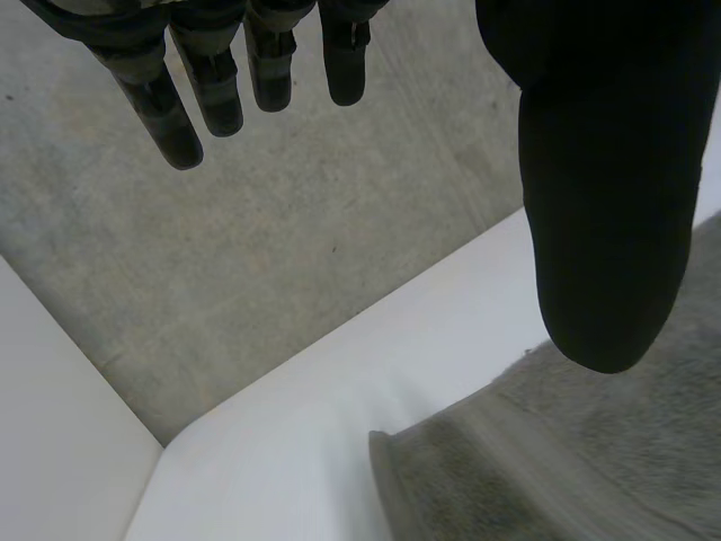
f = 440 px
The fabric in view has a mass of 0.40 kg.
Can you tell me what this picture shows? It shows the dark fingers of a robot hand reaching in from the top, with a grey floor, a white surface and a piece of grey-brown cloth below.
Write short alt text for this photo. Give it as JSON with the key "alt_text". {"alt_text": "Black robot fingers above a white surface with soft grey-brown cloth on it, next to a plain grey floor"}
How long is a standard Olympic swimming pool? 50 metres
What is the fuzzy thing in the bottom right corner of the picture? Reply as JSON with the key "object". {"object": "grey-brown fabric, possibly a towel"}
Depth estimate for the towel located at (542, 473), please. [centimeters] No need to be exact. 24 cm
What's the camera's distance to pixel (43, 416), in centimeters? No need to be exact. 46 cm
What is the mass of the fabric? 0.40 kg
